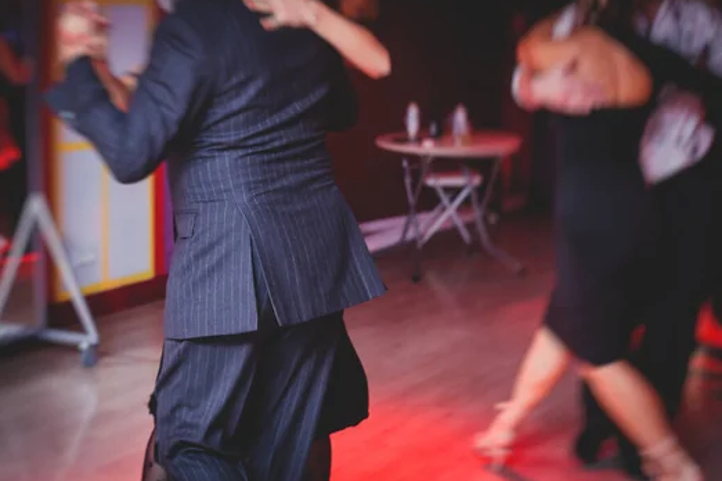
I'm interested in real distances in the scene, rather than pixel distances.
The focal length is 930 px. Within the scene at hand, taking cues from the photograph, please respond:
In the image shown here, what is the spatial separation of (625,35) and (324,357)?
4.63ft

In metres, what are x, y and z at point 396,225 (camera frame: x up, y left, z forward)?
(0.12, -0.28, 7.40)

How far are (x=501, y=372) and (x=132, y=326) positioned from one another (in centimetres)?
183

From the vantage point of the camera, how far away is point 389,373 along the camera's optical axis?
4.13 meters

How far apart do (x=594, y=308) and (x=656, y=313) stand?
18.2 inches

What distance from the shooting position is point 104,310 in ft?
15.8

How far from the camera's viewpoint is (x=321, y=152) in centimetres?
192

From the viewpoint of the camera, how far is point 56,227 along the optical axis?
424cm

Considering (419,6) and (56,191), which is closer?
(56,191)

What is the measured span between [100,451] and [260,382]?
1.50 metres

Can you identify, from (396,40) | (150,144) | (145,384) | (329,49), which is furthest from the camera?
(396,40)

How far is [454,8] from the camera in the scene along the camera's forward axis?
7997 millimetres

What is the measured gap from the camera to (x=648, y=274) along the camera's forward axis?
9.31 ft

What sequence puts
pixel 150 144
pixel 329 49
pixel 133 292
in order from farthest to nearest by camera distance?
pixel 133 292 → pixel 329 49 → pixel 150 144

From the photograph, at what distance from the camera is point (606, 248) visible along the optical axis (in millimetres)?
2722

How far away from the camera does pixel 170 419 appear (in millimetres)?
1832

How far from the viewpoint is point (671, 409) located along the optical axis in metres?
3.26

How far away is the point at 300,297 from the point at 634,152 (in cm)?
132

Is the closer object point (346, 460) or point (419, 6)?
point (346, 460)

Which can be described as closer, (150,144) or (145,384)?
(150,144)

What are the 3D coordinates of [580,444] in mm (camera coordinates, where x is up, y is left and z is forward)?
(-716, -769, 3276)

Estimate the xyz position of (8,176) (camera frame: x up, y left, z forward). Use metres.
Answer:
(0.34, 1.84, 4.81)

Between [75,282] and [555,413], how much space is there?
2122 mm
